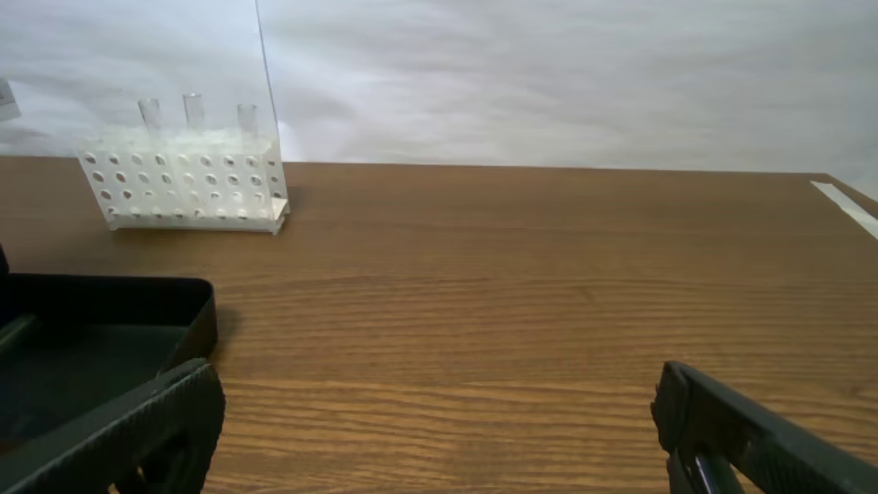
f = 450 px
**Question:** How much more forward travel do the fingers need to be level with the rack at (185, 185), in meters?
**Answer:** I'd say 0.316m.

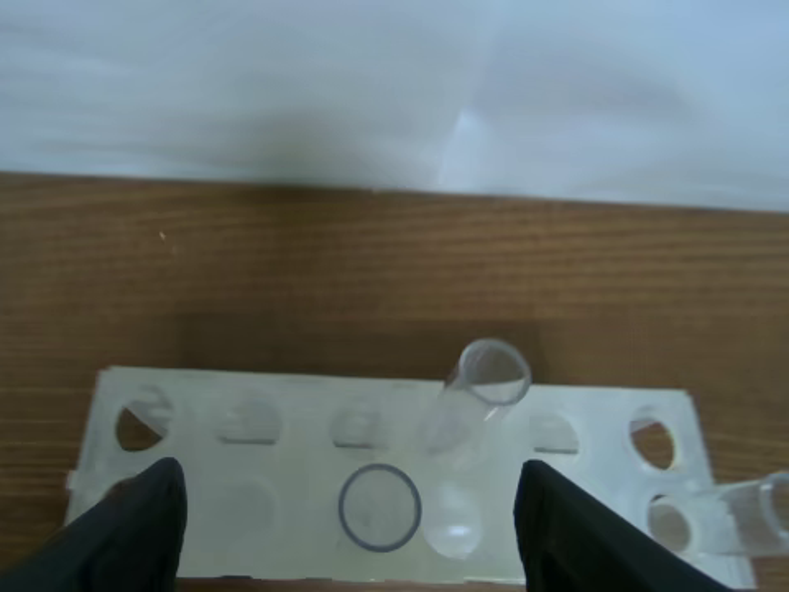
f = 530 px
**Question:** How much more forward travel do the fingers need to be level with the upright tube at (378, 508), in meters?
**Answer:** I'd say 0.034m.

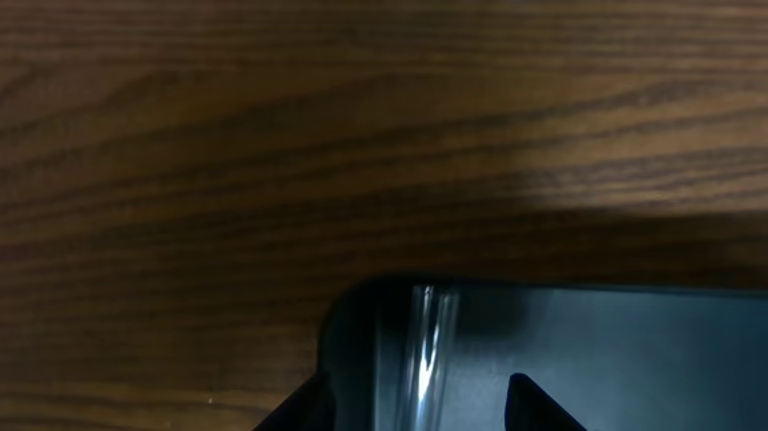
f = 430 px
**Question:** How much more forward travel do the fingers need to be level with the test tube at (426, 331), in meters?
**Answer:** I'd say 0.058m.

